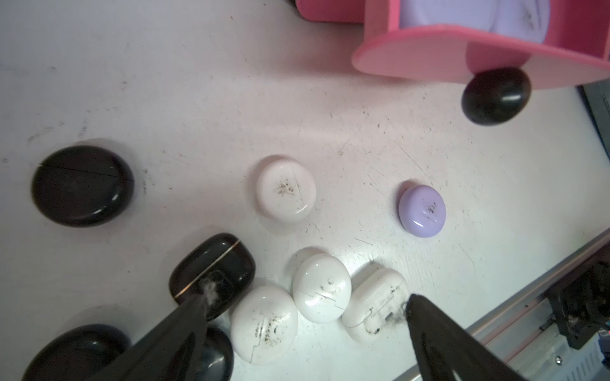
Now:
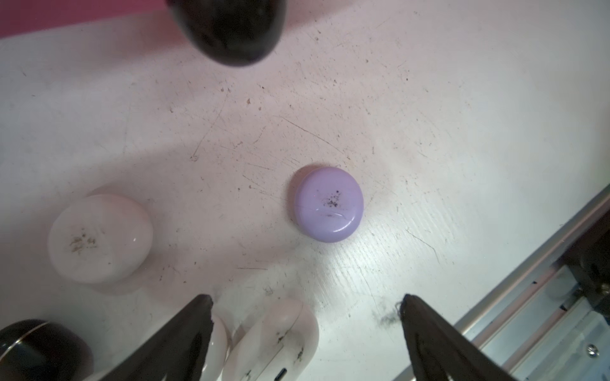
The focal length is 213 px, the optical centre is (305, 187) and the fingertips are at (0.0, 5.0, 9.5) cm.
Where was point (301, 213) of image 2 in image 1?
[409, 211]
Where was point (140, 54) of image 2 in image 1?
[319, 71]
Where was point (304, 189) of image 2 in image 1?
[413, 196]
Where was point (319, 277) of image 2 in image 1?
[404, 261]
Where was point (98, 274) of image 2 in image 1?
[290, 213]
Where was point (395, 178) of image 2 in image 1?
[457, 206]
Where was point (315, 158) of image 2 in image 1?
[412, 177]
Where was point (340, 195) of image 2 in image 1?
[435, 206]
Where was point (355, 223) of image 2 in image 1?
[441, 227]
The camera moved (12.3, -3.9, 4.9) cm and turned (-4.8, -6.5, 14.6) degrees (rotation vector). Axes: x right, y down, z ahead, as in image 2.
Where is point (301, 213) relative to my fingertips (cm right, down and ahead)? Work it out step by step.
Match in image 1: (409, 211)
Lens distortion: small
With the camera's turn undone = (409, 211) rotated by (4.8, 6.5, -14.6) degrees = (441, 162)
Shift in x = 441 - 301 = 140 px
Pixels from centre = 441 - 305 = 136 px
Depth = (focal length × move right - pixels from centre × move ahead) / shift = (213 × 12.3 - 136 × 4.9) / 140 = (2619.9 - 666.4) / 140 = 1953.5 / 140 = 14.0 cm
Right of the camera = (x - centre x) × depth / focal length = (301 - 305) × 14.0 / 213 = -0.3 cm
Down from the camera = (y - centre y) × depth / focal length = (213 - 187) × 14.0 / 213 = 1.7 cm
Offset = (right, down, depth) - fingertips = (-0.3, 1.7, 14.0) - (0.0, 5.0, 9.5) = (-0.3, -3.3, 4.5) cm
Would the fingertips close on that exact spot? no
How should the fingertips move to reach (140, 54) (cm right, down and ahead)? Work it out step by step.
Match in image 1: (319, 71)
Lens distortion: small
With the camera's turn undone = (319, 71) rotated by (4.8, 6.5, -14.6) degrees = (311, 43)
Shift in x = 311 - 140 = 171 px
Pixels from centre = 311 - 305 = 6 px
Depth = (focal length × move right - pixels from centre × move ahead) / shift = (213 × 12.3 - 6 × 4.9) / 171 = (2619.9 - 29.4) / 171 = 2590.5 / 171 = 15.1 cm
Right of the camera ≈ -11.7 cm
Down from the camera ≈ -8.9 cm
Offset = (right, down, depth) - fingertips = (-11.7, -8.9, 15.1) - (0.0, 5.0, 9.5) = (-11.7, -13.9, 5.6) cm
Would the fingertips close on that exact spot? no
